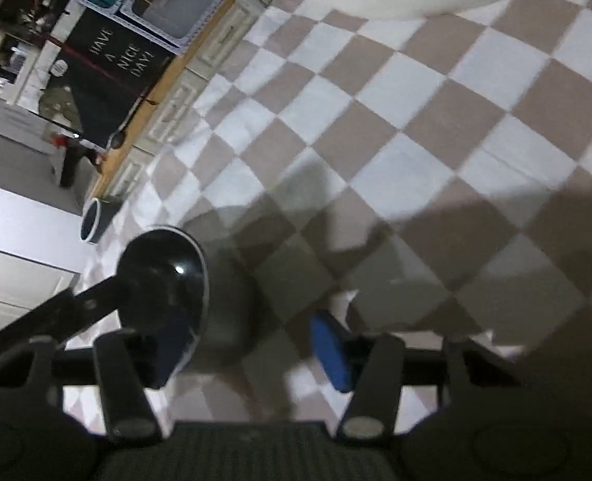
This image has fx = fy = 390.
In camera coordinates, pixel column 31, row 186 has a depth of 1.76 metres.
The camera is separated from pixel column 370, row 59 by 0.20 metres.
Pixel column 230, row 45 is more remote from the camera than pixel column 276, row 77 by 1.45 metres.
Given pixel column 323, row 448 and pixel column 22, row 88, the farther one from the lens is pixel column 22, row 88.
